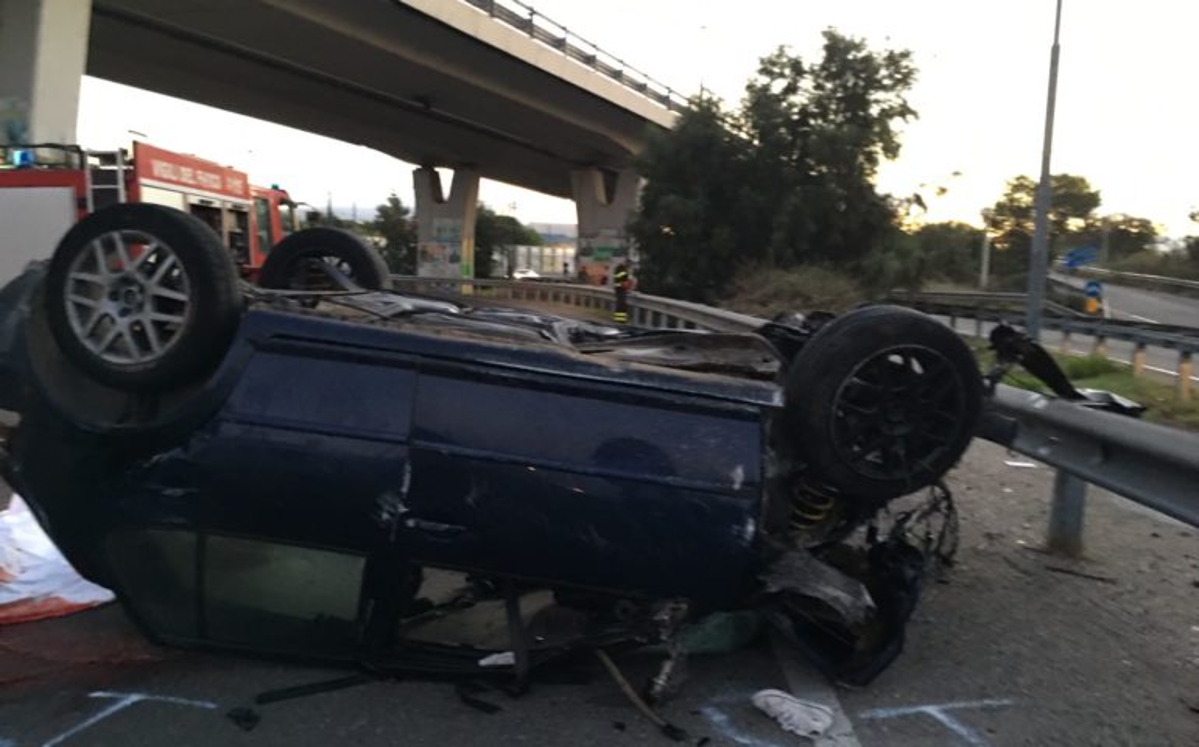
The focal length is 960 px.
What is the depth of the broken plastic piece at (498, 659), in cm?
356.2
